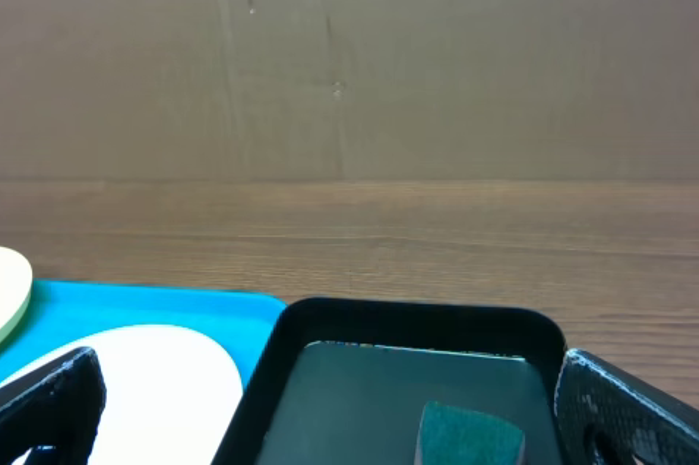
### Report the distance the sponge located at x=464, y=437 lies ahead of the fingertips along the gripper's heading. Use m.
Estimated 0.104 m.

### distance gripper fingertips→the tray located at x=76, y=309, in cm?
Something like 42.1 cm.

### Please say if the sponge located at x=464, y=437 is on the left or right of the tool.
Easy: right.

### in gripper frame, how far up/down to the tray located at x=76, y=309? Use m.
The up/down move of the end effector in its own frame that lines it up with the tray located at x=76, y=309 is 0.204 m down.

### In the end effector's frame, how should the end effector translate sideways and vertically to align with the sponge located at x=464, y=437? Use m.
Shift 0.072 m to the right and 0.147 m down.

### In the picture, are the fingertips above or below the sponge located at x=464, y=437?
In the picture, the fingertips are above the sponge located at x=464, y=437.

